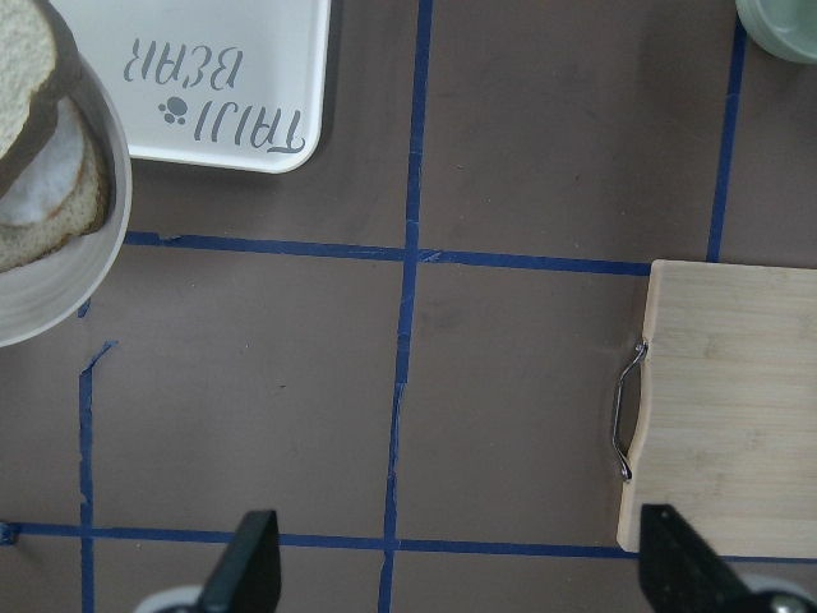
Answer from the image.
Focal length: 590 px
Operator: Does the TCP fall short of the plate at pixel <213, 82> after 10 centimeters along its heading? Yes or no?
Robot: yes
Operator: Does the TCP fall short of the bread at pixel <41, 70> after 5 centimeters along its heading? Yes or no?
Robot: yes
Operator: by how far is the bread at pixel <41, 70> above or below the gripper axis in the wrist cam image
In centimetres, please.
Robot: 14.4 up
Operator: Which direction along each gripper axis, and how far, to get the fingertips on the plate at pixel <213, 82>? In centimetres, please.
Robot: 15.6 left; 19.0 up; 29.4 forward
